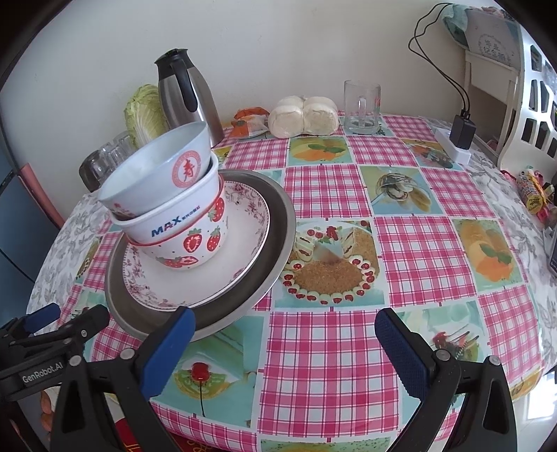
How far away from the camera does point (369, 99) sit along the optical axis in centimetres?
35.9

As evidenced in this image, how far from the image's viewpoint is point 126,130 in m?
0.612

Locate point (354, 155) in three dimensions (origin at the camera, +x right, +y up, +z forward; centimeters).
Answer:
(13.8, 13.1, 36.3)

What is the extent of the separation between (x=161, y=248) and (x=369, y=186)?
29.0 cm

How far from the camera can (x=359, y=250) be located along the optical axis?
0.777 feet

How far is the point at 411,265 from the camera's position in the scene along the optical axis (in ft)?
0.690

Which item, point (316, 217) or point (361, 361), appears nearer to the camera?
point (361, 361)

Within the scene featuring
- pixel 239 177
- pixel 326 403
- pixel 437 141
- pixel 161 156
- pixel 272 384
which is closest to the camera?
pixel 326 403

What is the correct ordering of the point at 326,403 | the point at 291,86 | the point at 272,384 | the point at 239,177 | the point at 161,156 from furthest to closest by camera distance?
the point at 291,86 → the point at 239,177 → the point at 161,156 → the point at 272,384 → the point at 326,403

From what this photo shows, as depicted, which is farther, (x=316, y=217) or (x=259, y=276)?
(x=316, y=217)

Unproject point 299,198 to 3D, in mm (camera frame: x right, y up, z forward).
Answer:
(31, 40, 310)

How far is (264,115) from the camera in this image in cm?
51.0

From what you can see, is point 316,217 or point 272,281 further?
point 316,217

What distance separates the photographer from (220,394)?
0.487ft

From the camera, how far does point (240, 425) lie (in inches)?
4.96

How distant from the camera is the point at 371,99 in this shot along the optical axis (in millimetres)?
361

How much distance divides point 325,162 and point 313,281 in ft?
0.741

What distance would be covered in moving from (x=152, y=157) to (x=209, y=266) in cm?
13.2

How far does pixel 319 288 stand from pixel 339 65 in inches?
23.64

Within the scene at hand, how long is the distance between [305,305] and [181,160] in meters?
0.171

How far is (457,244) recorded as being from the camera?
0.696ft

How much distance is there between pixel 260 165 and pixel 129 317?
0.321 metres

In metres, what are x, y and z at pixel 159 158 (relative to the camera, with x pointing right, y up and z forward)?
(-0.124, 0.073, 0.193)
